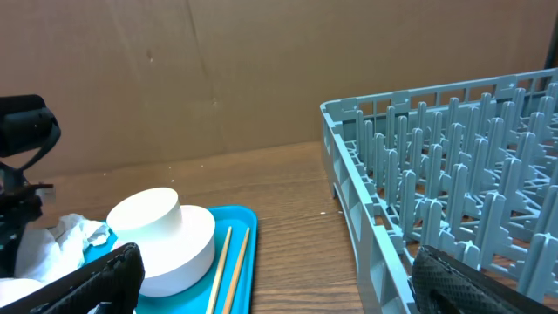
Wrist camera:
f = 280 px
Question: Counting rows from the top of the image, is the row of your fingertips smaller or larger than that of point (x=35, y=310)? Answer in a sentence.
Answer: The row number is smaller for the fingertips.

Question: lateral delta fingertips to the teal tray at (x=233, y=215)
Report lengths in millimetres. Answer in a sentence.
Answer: The lateral shift required before the jaws line up with the teal tray at (x=233, y=215) is 65 mm to the left.

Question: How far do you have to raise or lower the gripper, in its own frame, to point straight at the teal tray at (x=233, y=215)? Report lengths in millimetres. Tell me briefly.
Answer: It's 179 mm down in the gripper's frame.

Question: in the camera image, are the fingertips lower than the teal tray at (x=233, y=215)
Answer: Yes.

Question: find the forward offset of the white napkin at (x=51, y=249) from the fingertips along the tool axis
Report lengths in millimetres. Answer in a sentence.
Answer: The approach depth from the fingertips to the white napkin at (x=51, y=249) is about 216 mm.

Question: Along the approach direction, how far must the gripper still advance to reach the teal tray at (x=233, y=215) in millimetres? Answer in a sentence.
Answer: The remaining forward travel before the fingers are even with the teal tray at (x=233, y=215) is 269 mm.

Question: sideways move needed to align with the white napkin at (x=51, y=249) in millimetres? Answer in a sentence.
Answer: To line the gripper up with the white napkin at (x=51, y=249), it needs to move 305 mm to the left.

